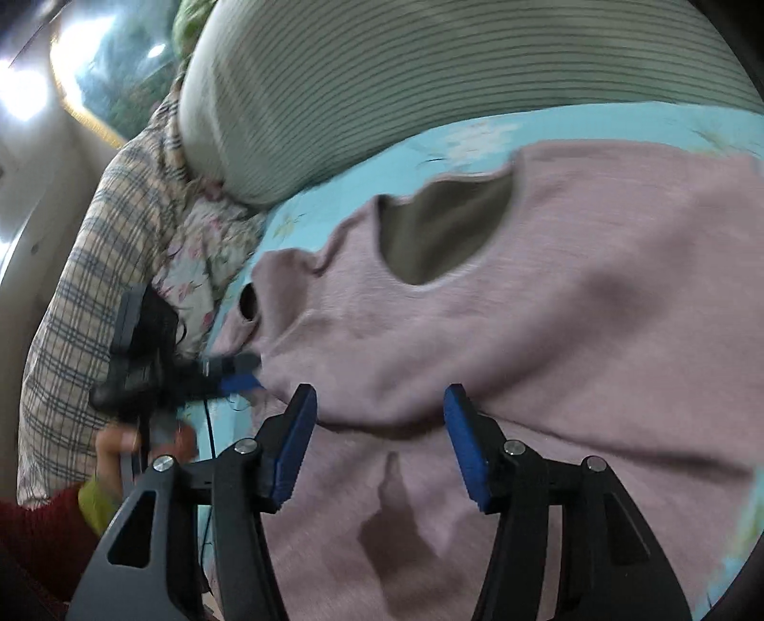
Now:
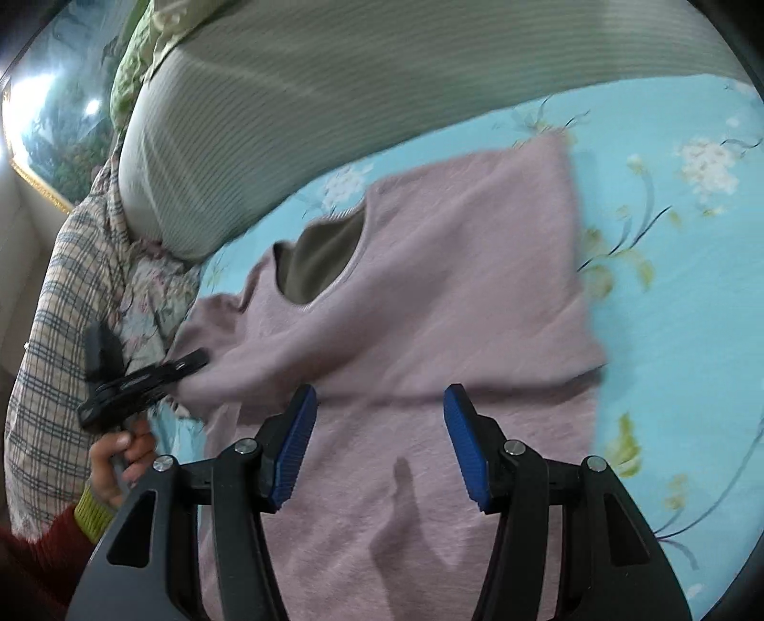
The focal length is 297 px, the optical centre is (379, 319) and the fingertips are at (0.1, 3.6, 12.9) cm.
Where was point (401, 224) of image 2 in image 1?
[566, 206]
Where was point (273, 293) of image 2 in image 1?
[370, 259]
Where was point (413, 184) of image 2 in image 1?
[583, 160]
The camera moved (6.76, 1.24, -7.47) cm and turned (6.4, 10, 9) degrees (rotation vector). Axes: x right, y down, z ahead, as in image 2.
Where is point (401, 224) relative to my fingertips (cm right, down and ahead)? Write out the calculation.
Match in image 1: (566, 206)
Lens distortion: too large to triangulate
Depth ≈ 24.9 cm
Right of the camera ≈ 1.9 cm
Down from the camera ≈ -8.3 cm
Offset = (right, down, depth) - fingertips = (1.9, -8.3, 24.9) - (0.1, 3.6, 12.9) = (1.8, -11.9, 12.0) cm
Between the fingers? no
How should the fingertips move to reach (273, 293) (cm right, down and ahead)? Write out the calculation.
Match in image 1: (370, 259)
Lens distortion: too large to triangulate
Depth ≈ 33.8 cm
Right of the camera ≈ -12.6 cm
Down from the camera ≈ -3.1 cm
Offset = (right, down, depth) - fingertips = (-12.6, -3.1, 33.8) - (0.1, 3.6, 12.9) = (-12.7, -6.7, 20.9) cm
Between the fingers? no
